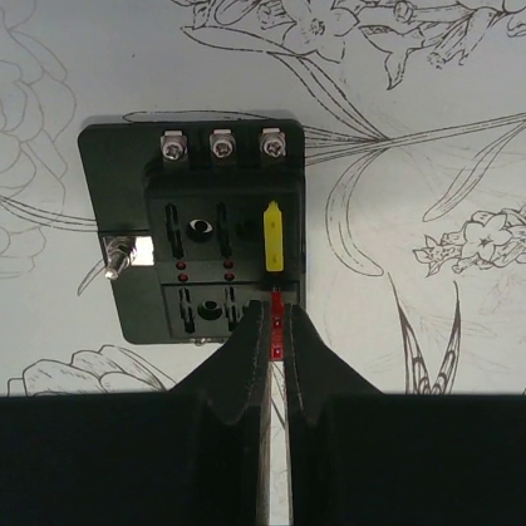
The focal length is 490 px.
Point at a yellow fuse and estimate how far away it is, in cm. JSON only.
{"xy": [274, 221], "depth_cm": 14.1}
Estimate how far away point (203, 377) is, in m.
0.089
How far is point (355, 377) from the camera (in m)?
0.089
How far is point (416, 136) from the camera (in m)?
0.157
